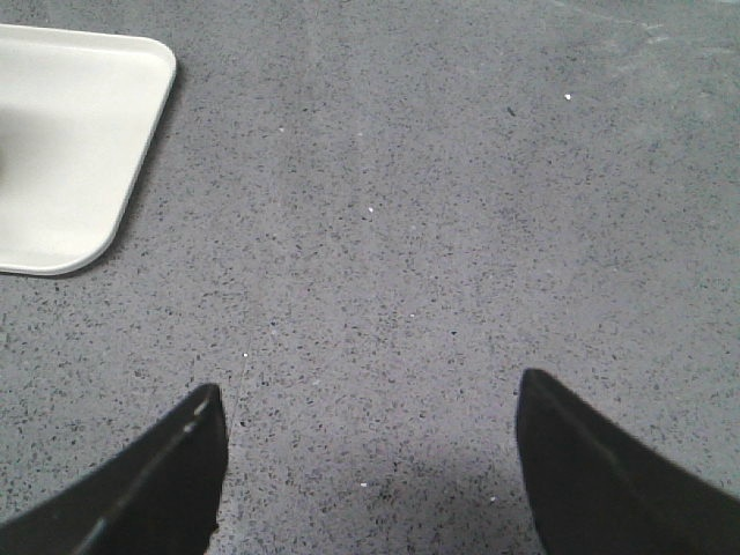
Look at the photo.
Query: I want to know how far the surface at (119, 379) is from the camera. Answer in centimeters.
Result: About 31.1 cm
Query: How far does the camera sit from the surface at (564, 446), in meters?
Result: About 0.090 m
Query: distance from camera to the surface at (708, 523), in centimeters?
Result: About 6.4 cm
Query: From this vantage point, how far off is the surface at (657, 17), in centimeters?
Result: About 53.9 cm
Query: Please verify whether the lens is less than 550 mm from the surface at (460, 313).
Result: Yes
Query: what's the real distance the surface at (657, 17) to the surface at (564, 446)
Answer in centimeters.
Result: About 57.2 cm
